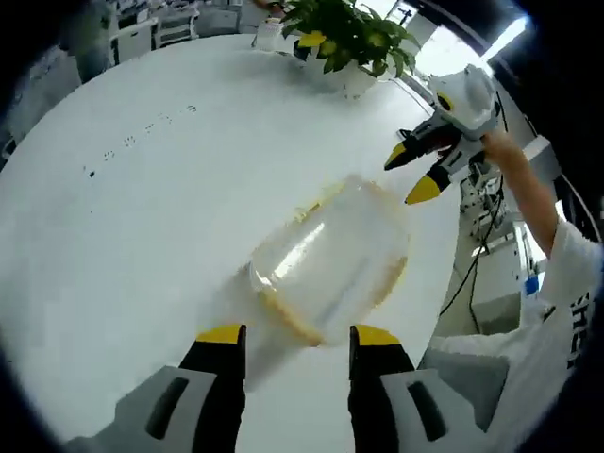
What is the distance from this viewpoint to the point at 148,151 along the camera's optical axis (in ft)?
0.708

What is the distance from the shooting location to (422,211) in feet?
1.229

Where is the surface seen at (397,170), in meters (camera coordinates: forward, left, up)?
(0.397, -0.226, 0.144)

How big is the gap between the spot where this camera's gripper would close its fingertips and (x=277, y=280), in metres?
0.026

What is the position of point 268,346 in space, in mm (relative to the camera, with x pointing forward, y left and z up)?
(186, 32, -120)

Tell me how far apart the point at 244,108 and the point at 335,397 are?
0.481m

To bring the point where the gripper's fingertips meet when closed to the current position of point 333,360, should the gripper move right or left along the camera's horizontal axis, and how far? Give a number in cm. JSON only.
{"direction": "right", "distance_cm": 4.5}

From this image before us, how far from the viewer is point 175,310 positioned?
166 mm

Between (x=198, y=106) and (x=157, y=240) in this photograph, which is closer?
(x=157, y=240)

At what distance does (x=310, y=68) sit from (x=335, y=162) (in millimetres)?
371

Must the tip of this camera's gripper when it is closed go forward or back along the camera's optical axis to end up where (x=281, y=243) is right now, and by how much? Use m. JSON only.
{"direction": "forward", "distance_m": 0.028}

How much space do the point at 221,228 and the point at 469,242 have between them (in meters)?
2.941

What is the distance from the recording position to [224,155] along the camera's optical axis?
0.841ft

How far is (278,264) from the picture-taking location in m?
0.145

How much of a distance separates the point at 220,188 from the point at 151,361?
0.734ft

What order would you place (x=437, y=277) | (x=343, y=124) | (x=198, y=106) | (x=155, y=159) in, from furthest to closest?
1. (x=343, y=124)
2. (x=437, y=277)
3. (x=198, y=106)
4. (x=155, y=159)

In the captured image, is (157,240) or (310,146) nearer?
(157,240)

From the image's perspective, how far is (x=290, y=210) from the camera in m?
0.258

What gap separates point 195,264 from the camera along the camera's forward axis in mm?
192

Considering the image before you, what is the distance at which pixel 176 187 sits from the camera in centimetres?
21.4

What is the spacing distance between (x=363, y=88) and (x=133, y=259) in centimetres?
58.6

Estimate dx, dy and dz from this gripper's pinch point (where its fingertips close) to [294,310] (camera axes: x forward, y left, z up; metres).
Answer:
(0.012, 0.000, -0.004)

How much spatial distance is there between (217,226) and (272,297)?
0.123 meters

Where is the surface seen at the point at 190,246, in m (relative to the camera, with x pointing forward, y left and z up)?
(0.197, 0.119, -0.014)

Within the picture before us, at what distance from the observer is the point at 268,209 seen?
0.813ft

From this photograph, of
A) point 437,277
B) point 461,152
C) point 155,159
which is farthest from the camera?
point 437,277

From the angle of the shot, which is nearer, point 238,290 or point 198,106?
point 238,290
